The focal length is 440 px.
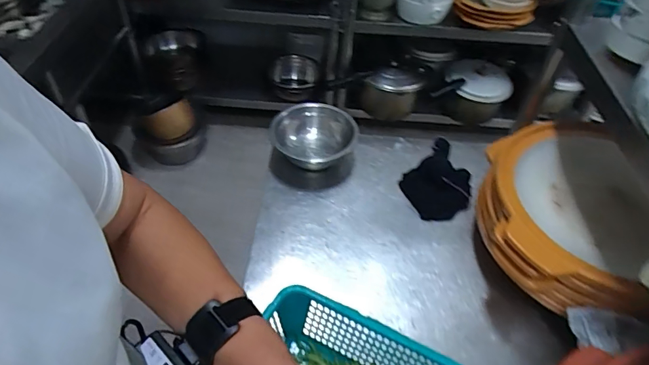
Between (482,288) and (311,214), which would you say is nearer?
(482,288)

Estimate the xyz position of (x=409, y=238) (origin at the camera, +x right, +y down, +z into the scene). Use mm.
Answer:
(156, 103, 806)

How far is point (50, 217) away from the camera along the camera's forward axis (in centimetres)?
23.8

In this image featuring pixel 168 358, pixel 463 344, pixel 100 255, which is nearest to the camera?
pixel 100 255

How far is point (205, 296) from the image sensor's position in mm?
375

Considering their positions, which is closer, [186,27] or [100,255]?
[100,255]

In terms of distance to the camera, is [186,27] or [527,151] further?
[186,27]

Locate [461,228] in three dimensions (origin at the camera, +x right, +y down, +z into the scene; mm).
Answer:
(255, 85, 819)

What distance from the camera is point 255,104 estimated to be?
207.2 centimetres

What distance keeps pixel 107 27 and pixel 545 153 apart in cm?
155.1

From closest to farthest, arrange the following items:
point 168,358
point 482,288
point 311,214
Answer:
1. point 168,358
2. point 482,288
3. point 311,214

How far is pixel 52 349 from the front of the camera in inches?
9.24

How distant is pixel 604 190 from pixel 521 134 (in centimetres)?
17.7

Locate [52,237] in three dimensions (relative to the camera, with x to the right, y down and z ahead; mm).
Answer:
(-148, 30, 239)

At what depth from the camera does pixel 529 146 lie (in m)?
0.778

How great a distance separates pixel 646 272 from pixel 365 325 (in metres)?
0.326

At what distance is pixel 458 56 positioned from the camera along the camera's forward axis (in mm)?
1996

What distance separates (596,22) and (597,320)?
460 mm

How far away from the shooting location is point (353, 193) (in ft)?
2.814

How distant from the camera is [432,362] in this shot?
0.568 m

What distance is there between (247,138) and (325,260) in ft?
4.897

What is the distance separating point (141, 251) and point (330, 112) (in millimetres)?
613

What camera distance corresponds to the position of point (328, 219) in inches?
32.11
